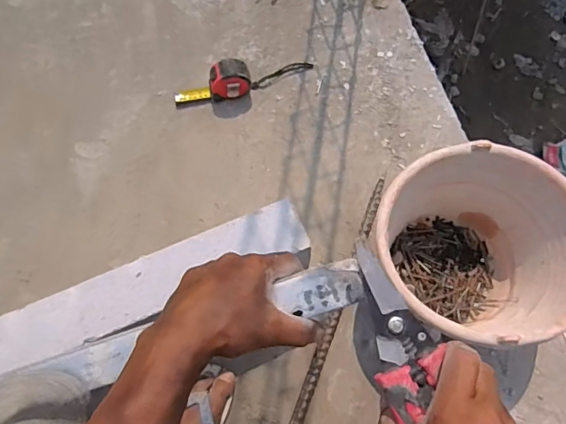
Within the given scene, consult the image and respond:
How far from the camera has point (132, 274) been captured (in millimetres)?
591

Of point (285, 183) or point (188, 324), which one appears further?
point (285, 183)

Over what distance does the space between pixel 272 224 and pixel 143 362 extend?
315 mm

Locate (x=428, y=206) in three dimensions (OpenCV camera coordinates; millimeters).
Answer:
(238, -9, 776)

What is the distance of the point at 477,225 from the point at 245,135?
0.437 meters

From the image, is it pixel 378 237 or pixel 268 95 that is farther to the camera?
pixel 268 95

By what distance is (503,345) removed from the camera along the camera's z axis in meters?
0.555

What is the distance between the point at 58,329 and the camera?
57.2 centimetres

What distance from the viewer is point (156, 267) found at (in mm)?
597

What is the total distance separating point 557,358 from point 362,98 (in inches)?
22.05

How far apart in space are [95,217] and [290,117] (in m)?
0.392

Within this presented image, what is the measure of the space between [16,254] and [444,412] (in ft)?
2.496

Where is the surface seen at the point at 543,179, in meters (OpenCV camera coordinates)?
(0.355, -0.044, 0.643)

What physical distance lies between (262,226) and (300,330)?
25.8 cm

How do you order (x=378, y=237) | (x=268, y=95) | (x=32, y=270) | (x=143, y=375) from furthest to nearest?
(x=268, y=95) > (x=32, y=270) > (x=378, y=237) > (x=143, y=375)

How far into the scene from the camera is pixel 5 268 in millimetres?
814

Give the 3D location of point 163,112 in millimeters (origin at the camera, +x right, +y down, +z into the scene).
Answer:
(-221, -185, 900)

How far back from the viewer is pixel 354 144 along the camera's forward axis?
2.893ft

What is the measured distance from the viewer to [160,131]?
2.901 feet

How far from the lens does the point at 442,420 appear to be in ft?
0.990

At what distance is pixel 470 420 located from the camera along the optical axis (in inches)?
11.59

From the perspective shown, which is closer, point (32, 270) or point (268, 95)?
point (32, 270)

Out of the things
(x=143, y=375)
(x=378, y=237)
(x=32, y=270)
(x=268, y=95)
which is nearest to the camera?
(x=143, y=375)
